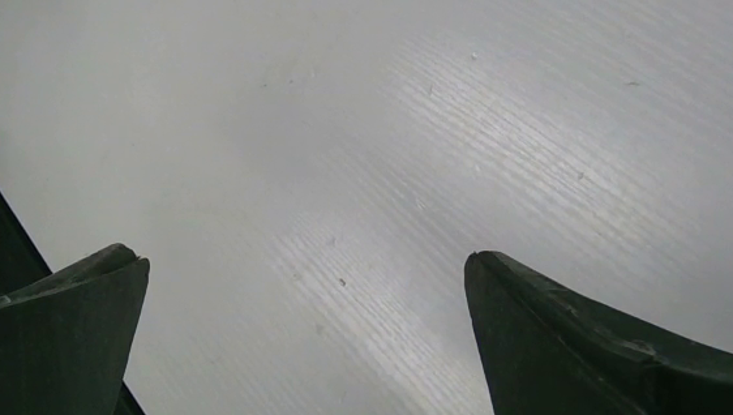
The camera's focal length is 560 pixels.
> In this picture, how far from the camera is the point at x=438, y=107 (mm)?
around 289 mm
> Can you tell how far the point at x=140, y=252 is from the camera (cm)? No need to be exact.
around 34 cm
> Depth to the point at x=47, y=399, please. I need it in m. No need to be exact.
around 0.09 m
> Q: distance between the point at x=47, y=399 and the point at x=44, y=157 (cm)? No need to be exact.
around 35 cm
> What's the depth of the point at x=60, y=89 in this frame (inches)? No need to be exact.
around 15 in
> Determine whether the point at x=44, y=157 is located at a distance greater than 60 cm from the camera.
no
